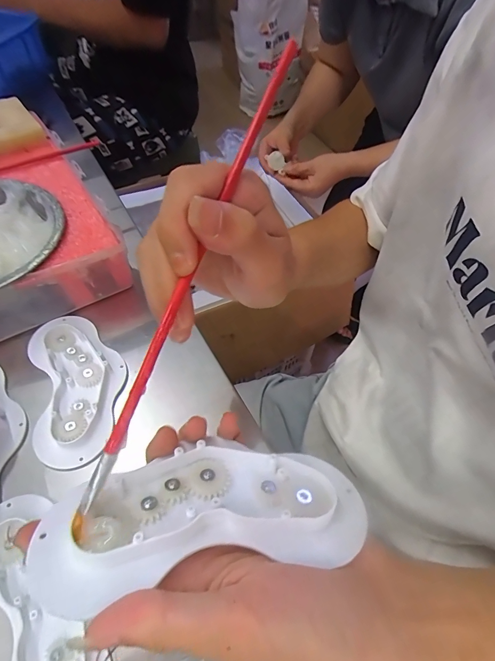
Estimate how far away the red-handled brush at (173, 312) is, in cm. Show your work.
Edge pixels: (292, 41), (73, 537)
Physical span across the line of sight ≈ 25.0 cm
Span in pixels = √((292 − 73)² + (537 − 41)²) = 542 px
Focal length ≈ 350 px
Distance = focal length × physical span / span in pixels = 350 × 25.0 / 542 = 16.1 cm
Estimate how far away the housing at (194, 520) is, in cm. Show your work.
Edge pixels: (25, 566), (359, 494)
Physical span across the line of sight ≈ 17.0 cm
Span in pixels = √((359 − 25)² + (566 − 494)²) = 342 px
Distance = focal length × physical span / span in pixels = 350 × 17.0 / 342 = 17.4 cm
